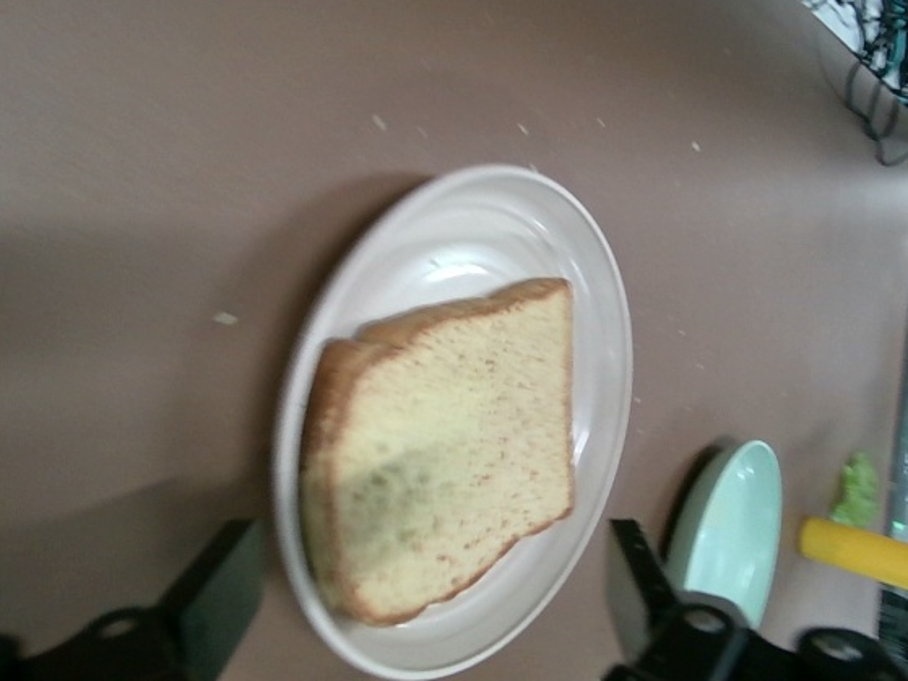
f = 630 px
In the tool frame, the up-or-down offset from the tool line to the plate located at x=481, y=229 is 8.2 centimeters up.
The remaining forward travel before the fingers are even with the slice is 8.0 centimeters.
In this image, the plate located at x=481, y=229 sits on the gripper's right.
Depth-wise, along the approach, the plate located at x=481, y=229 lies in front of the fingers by 10.1 centimeters.
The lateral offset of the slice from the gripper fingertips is 0.5 centimeters left.
